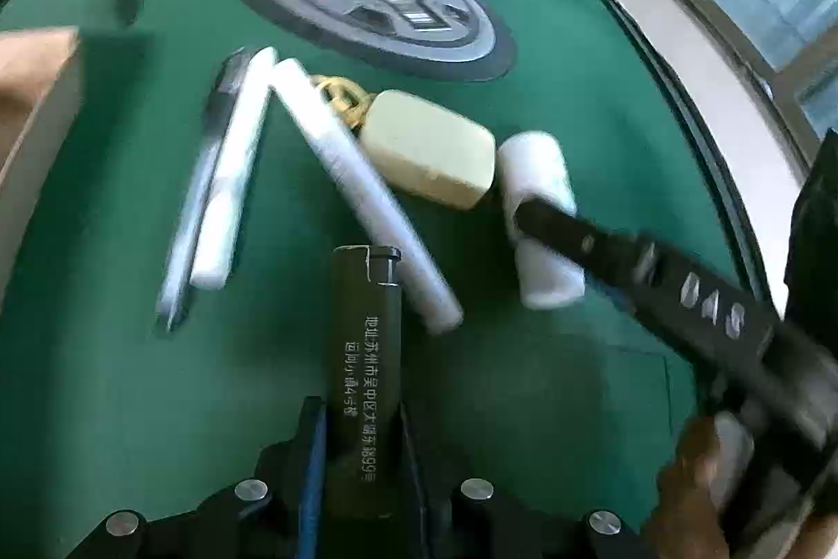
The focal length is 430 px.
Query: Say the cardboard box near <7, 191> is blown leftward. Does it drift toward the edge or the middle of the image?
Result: The edge
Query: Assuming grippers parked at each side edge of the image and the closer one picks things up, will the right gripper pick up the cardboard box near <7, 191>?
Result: No
